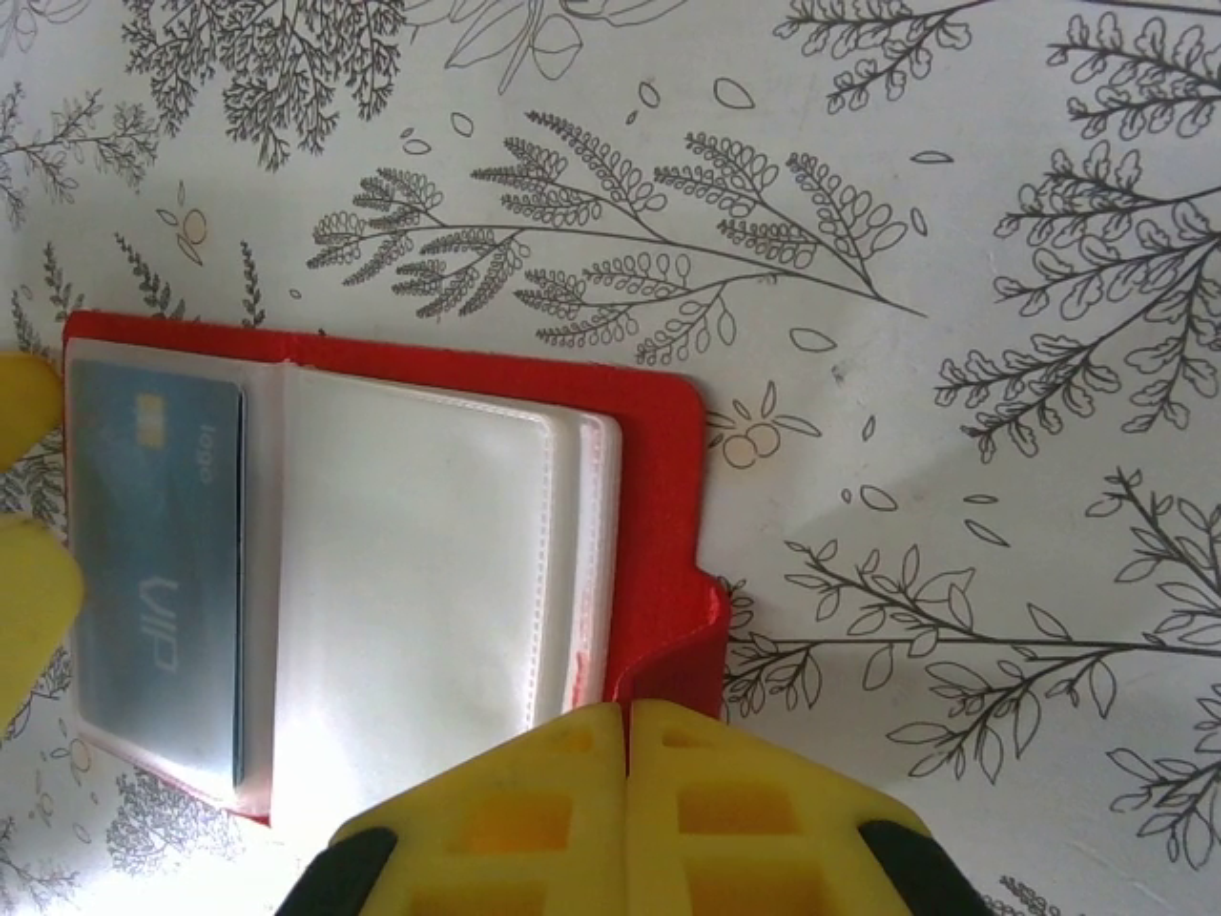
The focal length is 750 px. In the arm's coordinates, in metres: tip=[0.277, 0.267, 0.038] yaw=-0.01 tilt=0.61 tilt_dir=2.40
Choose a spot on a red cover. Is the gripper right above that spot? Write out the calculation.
Red cover: pixel (672, 609)
Going straight down, the gripper lands at: (679, 694)
Offset right in the picture ≈ -0.003 m
Offset up in the picture ≈ 0.011 m
Picture right, in the arm's axes = (cos(yaw), sin(yaw)) = (cos(-0.01), sin(-0.01)) = (1.000, -0.010)
Picture up, in the arm's axes = (-sin(yaw), cos(yaw)) = (0.010, 1.000)
Move = offset right * picture right + offset up * picture up = -0.003 * (1.000, -0.010) + 0.011 * (0.010, 1.000) = (-0.003, 0.011) m
Goal = tip + move = (0.277, 0.267) + (-0.003, 0.011) = (0.274, 0.278) m
Distance to move = sqrt((-0.003)^2 + 0.011^2) = 0.011 m
Lined up (within 0.02 m)? 0.011 < 0.02, so yes
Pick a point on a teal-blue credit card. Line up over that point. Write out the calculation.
Teal-blue credit card: pixel (155, 437)
Going straight down, the gripper lands at: (679, 694)
Offset right in the picture ≈ -0.112 m
Offset up in the picture ≈ 0.038 m
Picture right, in the arm's axes = (cos(yaw), sin(yaw)) = (cos(-0.01), sin(-0.01)) = (1.000, -0.010)
Picture up, in the arm's axes = (-sin(yaw), cos(yaw)) = (0.010, 1.000)
Move = offset right * picture right + offset up * picture up = -0.112 * (1.000, -0.010) + 0.038 * (0.010, 1.000) = (-0.112, 0.039) m
Goal = tip + move = (0.277, 0.267) + (-0.112, 0.039) = (0.165, 0.306) m
Distance to move = sqrt((-0.112)^2 + 0.039^2) = 0.119 m
Already lined up (within 0.02 m)? 0.119 >= 0.02, so no
